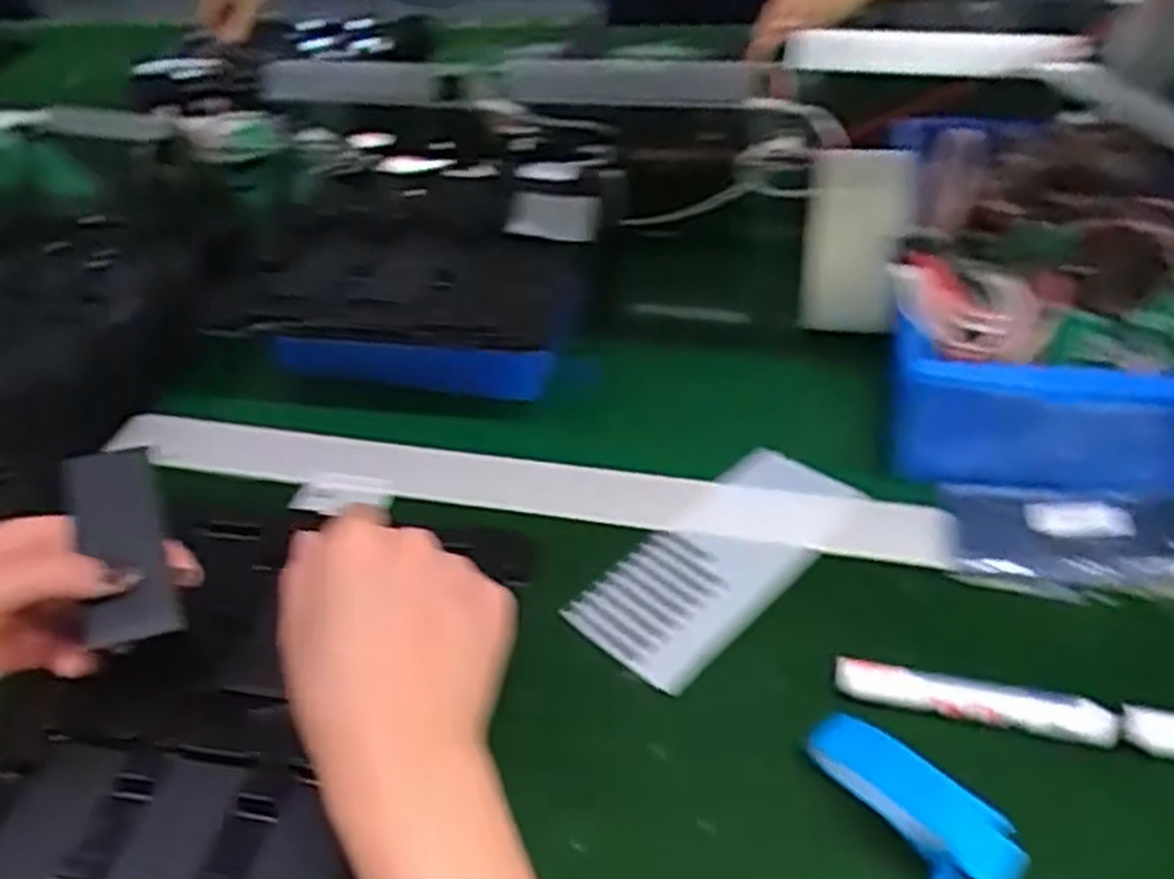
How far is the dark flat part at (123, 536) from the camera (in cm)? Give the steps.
Opposite edges: (101, 451), (138, 641)
Physical size ≈ 8.7 cm
Apparent size = √((138 - 101)² + (641 - 451)²) = 194 px
Focal length ≈ 910 px
Distance = focal length · physical size / apparent size = 910 · 8.7 / 194 = 40.8 cm
